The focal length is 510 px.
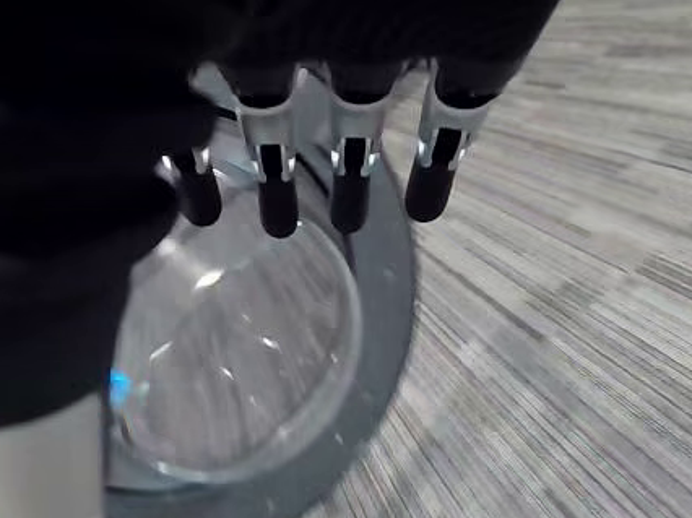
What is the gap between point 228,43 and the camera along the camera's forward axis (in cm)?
6.9

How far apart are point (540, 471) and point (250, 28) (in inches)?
21.95

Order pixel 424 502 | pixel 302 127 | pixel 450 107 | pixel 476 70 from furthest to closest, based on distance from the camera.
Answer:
pixel 424 502
pixel 302 127
pixel 450 107
pixel 476 70

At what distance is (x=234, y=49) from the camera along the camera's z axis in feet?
0.25

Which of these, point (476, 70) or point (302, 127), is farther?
point (302, 127)

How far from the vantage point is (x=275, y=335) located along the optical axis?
31.7 cm

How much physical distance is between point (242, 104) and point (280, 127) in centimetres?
1.2

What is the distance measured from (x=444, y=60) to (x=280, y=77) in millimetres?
51

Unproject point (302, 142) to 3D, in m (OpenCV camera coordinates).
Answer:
(-0.022, -0.057, 0.266)

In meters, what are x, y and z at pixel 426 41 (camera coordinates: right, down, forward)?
(0.012, -0.032, 0.083)

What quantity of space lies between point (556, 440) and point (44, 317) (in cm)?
56.8

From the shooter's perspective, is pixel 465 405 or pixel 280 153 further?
pixel 465 405

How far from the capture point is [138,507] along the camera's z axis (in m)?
0.29

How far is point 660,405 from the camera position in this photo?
1.631 feet

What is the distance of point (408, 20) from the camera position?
0.08 m

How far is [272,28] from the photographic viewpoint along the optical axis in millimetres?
74

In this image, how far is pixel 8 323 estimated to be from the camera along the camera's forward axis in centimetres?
6.8

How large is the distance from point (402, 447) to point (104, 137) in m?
0.65

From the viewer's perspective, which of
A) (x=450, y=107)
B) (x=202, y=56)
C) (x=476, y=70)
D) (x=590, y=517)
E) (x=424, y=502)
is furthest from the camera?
(x=424, y=502)

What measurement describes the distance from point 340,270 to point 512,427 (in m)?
0.39

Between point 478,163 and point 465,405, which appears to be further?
point 478,163

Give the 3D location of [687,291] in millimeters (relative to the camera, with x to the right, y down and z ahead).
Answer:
(386, 38, 576)

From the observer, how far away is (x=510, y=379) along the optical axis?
0.63 m
